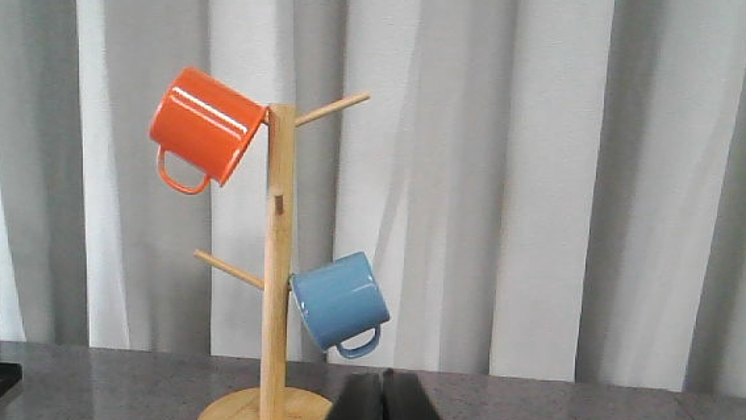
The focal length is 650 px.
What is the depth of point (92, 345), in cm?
73.6
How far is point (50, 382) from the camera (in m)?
0.645
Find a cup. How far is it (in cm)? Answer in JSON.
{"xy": [205, 121], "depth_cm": 48.8}
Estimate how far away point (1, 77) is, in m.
0.649
